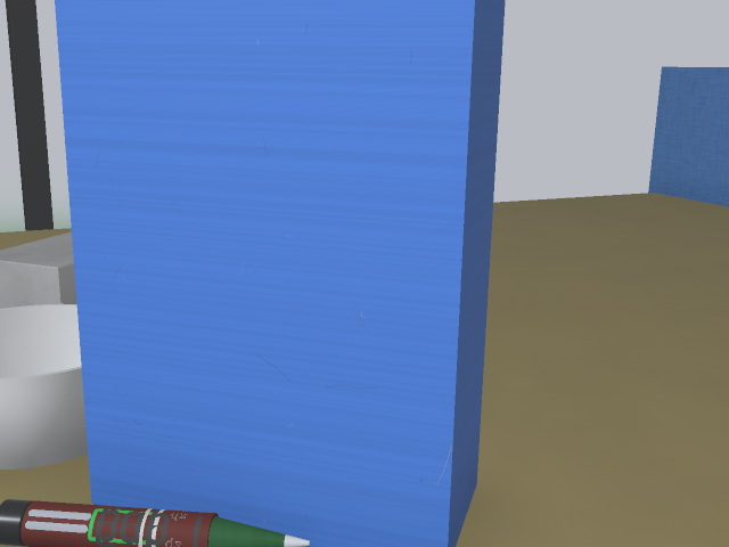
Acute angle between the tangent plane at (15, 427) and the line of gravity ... 16 degrees
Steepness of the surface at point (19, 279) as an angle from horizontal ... 90 degrees
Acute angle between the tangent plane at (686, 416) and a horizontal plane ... 0 degrees
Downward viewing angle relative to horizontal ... 14 degrees
